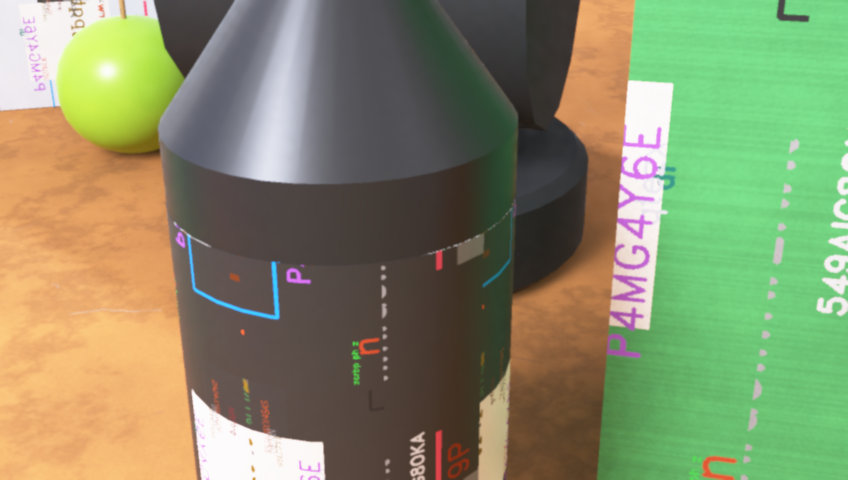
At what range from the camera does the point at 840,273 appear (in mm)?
229

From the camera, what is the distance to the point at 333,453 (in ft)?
0.675

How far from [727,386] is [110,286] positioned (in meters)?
0.217

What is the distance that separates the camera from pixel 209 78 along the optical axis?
0.195 metres

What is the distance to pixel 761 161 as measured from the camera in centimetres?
22.3

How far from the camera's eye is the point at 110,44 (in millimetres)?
455

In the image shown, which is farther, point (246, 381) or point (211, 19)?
point (211, 19)

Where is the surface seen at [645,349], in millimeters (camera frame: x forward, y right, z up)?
(247, 49, -24)

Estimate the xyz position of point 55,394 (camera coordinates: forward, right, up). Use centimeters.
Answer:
(31.6, -10.5, -4.4)

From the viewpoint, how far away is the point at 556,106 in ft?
1.267

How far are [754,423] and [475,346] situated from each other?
7.8cm

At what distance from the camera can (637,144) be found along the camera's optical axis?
0.746 ft

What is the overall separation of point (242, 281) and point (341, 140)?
32 millimetres

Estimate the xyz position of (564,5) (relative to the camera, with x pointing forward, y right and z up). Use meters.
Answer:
(0.377, 0.048, 0.080)

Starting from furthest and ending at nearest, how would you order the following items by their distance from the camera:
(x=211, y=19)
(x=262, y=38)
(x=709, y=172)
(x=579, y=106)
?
(x=579, y=106)
(x=211, y=19)
(x=709, y=172)
(x=262, y=38)

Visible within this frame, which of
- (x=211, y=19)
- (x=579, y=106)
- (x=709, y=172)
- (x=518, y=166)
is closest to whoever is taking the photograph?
(x=709, y=172)

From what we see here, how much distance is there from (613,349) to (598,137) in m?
0.269

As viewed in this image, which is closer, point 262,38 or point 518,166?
point 262,38

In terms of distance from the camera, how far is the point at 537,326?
35.0 centimetres

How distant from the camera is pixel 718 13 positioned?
0.213m

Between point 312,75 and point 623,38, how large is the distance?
0.500 meters

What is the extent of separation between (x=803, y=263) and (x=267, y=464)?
11.6 centimetres

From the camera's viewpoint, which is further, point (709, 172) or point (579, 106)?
point (579, 106)
